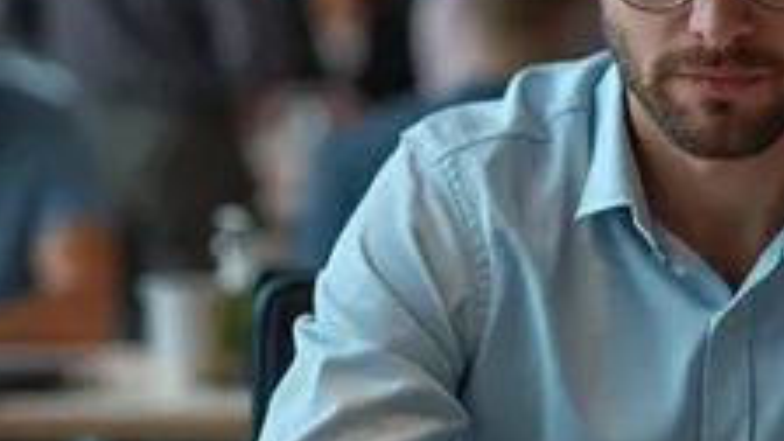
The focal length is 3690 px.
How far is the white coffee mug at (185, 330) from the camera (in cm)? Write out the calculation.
Opposite edges: (180, 273), (180, 387)
Physical size ≈ 13.9 cm
Size in the image = 387 - 273 = 114 px
Distance from the camera = focal length · physical size / size in the image = 3690 · 13.9 / 114 = 449.9 cm
